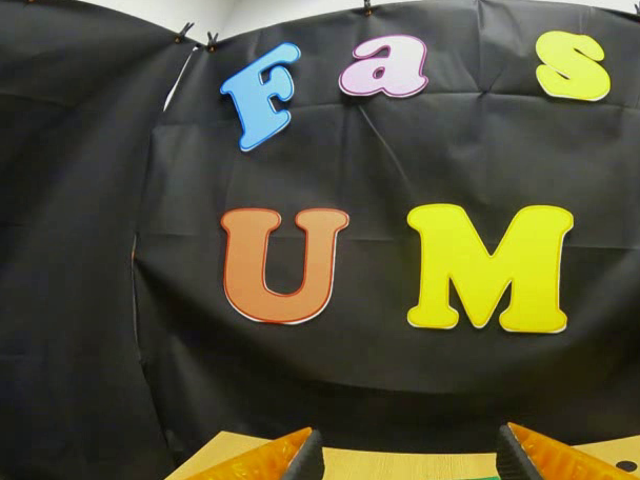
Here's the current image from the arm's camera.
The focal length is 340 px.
**Question:** Check which of the point at 260,166 and the point at 412,388 is farther from the camera.
**Answer:** the point at 260,166

**Question:** does the point at 134,234 sit closer to the lens than the point at 632,331 does
**Answer:** no

**Question:** what is distance of the point at 213,332 to the camera
**Answer:** roughly 78.6 centimetres

**Question:** Tell me how far into the scene the point at 457,181 sits, measured from the camera.
**Answer:** roughly 64.6 centimetres

